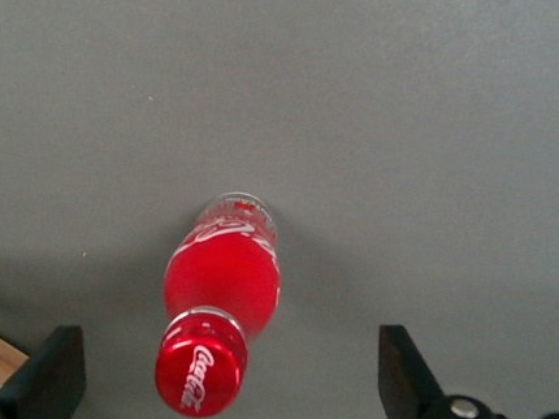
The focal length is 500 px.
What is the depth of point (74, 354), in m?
0.134
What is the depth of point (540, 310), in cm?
34.0
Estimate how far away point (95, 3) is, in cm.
31.5
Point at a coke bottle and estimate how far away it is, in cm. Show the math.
Pixel: (222, 272)
Opposite edges: (163, 299), (273, 310)
Apparent size = √((273 − 163)² + (310 − 299)²) = 111 px
Real size ≈ 4.6 cm
Depth = focal length × real size / apparent size = 500 × 4.6 / 111 = 20.7 cm
